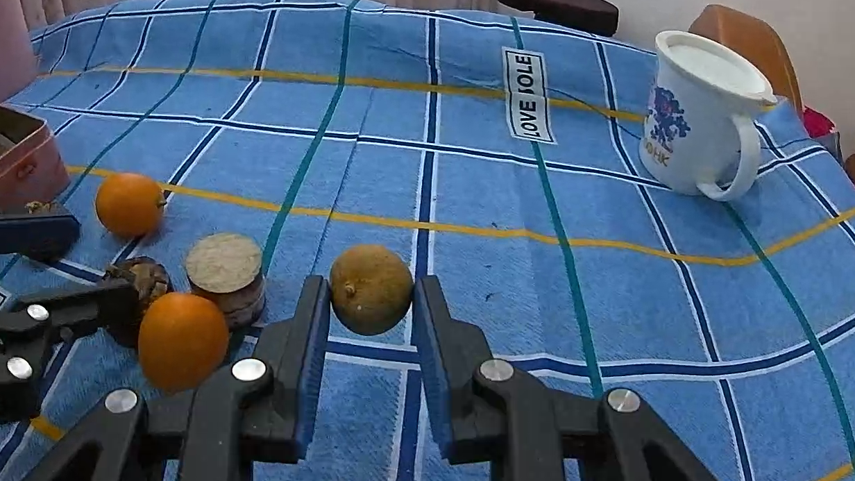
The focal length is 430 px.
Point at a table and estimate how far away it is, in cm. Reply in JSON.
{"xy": [502, 187], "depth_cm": 24.8}
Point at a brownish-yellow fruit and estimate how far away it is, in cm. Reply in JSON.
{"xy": [370, 289], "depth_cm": 11.0}
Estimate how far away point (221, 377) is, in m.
0.075
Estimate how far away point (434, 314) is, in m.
0.097
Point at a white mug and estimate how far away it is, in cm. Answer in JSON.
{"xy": [698, 123], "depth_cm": 21.6}
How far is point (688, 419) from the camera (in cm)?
11.9
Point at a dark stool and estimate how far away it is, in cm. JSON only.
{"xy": [556, 5], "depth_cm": 167.6}
